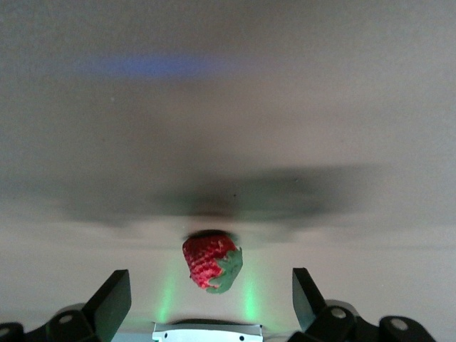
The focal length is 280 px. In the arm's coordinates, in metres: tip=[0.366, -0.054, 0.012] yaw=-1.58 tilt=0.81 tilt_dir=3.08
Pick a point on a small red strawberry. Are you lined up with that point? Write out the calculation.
Small red strawberry: pixel (212, 256)
Spot straight below the gripper: (211, 272)
Gap right in the image ≈ 0.001 m
Gap up in the image ≈ 0.019 m
Image right, in the arm's axes = (cos(yaw), sin(yaw)) = (cos(-1.58), sin(-1.58)) = (-0.009, -1.000)
Image up, in the arm's axes = (-sin(yaw), cos(yaw)) = (1.000, -0.009)
Move = gap right × image right + gap up × image up = 0.001 × (-0.009, -1.000) + 0.019 × (1.000, -0.009) = (0.019, -0.001) m
New position = tip + move = (0.366, -0.054) + (0.019, -0.001) = (0.385, -0.055) m
Length of the move = √(0.019² + (-0.001)²) = 0.019 m
Lined up (within 0.02 m)? 0.019 < 0.02, so yes
